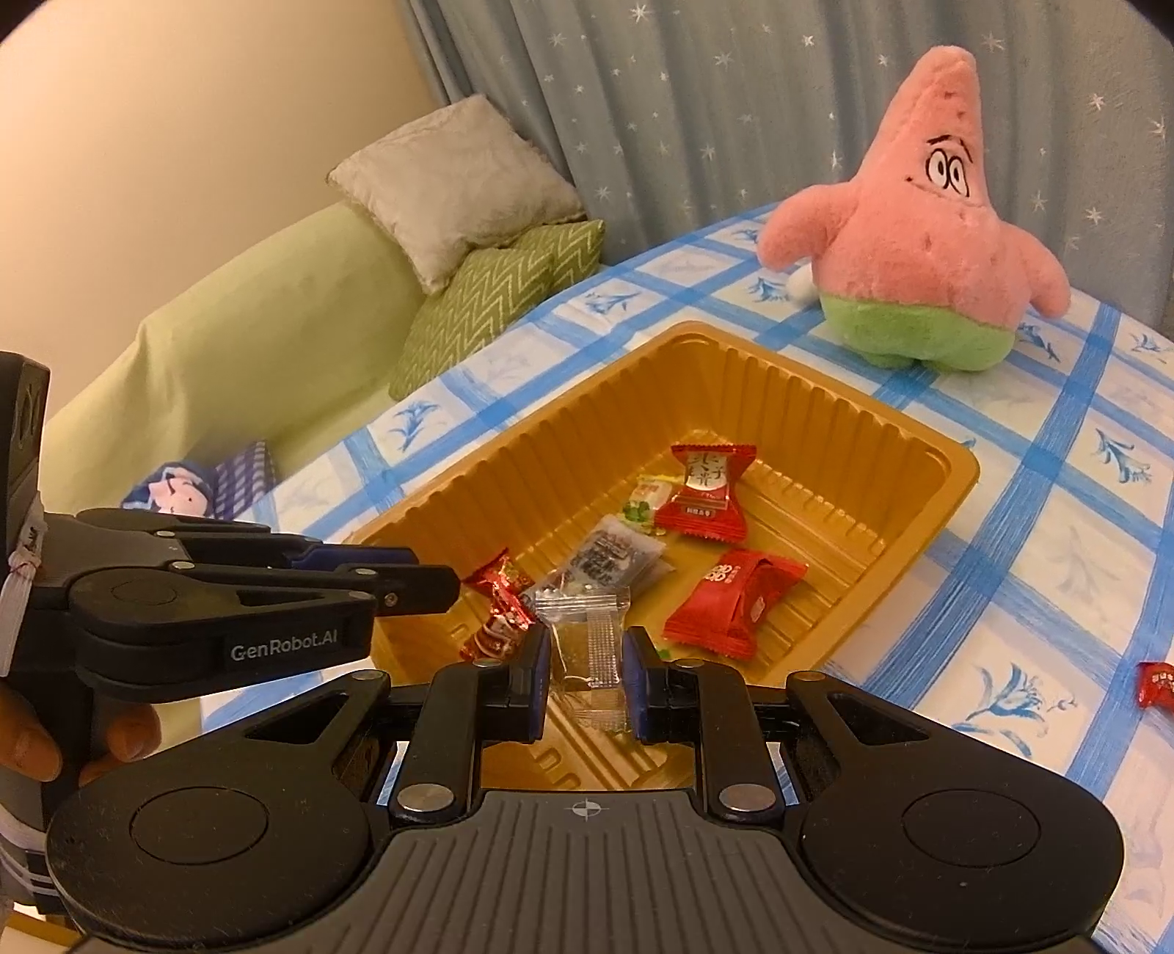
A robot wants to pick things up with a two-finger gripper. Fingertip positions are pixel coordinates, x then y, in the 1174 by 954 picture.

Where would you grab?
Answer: [[688, 581], [784, 626]]

